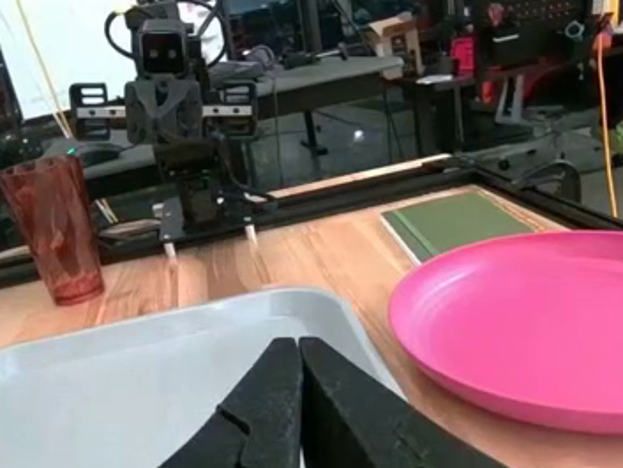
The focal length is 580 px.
If this photo were flipped top to bottom, which half would the cup appear in, right or left?
a. left
b. right
a
Suppose the cup gets flicked horizontally so it leaves the picture as soon as possible. Does it go right or left?
a. right
b. left
b
